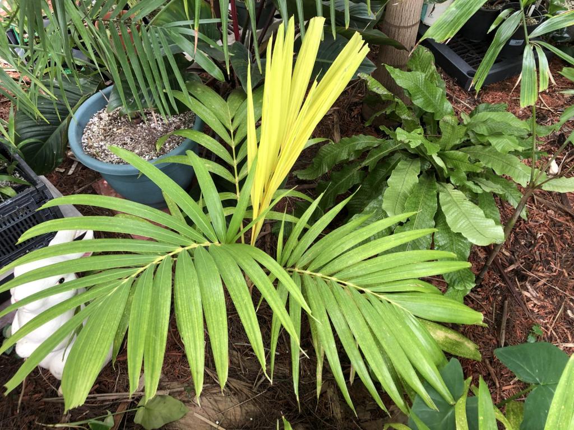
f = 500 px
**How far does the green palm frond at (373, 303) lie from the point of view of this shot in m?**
0.83

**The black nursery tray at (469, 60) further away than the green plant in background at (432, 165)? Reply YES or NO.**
YES

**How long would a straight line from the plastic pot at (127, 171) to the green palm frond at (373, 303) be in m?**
0.65

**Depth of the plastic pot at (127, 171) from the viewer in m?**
1.15

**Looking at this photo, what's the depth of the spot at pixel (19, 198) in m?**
1.11

